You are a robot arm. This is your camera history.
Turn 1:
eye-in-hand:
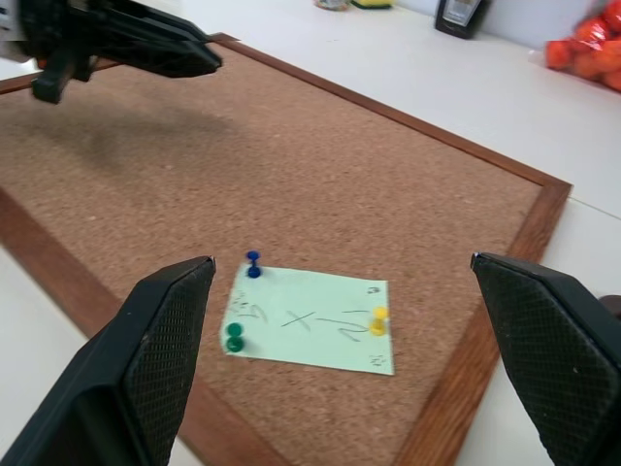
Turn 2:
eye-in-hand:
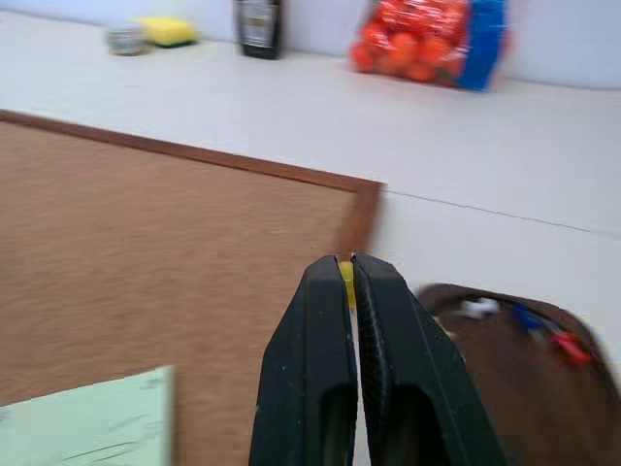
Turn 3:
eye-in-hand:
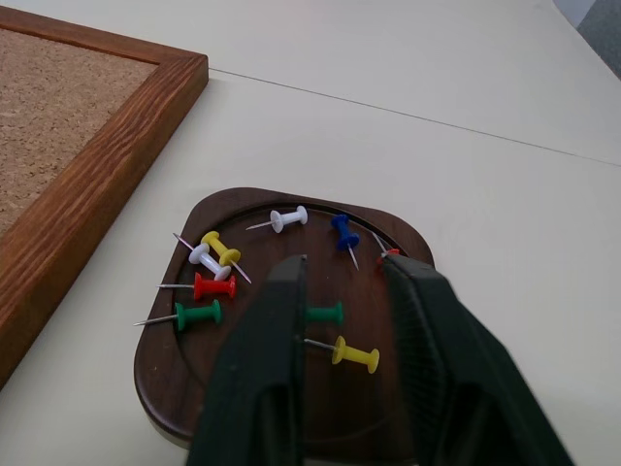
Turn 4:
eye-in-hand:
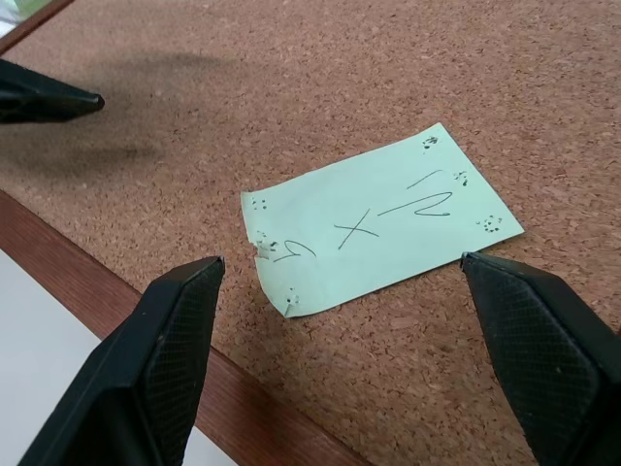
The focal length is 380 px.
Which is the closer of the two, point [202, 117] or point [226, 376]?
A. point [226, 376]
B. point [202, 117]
A

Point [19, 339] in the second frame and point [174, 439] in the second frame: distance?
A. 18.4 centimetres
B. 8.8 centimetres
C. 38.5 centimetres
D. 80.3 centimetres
B

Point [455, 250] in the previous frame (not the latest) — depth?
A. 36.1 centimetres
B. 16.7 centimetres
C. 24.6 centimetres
B

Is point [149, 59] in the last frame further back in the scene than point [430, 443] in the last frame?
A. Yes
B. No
A

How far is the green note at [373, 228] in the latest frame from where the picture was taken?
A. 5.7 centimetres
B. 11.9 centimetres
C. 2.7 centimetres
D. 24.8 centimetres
B

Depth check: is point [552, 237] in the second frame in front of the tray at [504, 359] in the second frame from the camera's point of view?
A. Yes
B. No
B

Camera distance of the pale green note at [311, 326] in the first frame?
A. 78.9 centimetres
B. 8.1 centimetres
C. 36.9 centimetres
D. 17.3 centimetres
D

